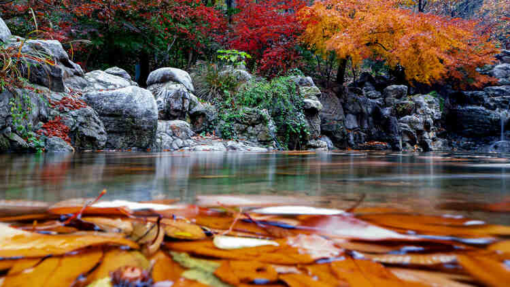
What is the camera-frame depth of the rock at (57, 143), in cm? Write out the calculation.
Edges: (44, 148), (74, 148)
Real size across the line of sight ≈ 37.5 cm
Apparent size = 74 - 44 = 30 px
Focal length ≈ 270 px
Distance = focal length * real size / apparent size = 270 * 37.5 / 30 = 337.5 cm
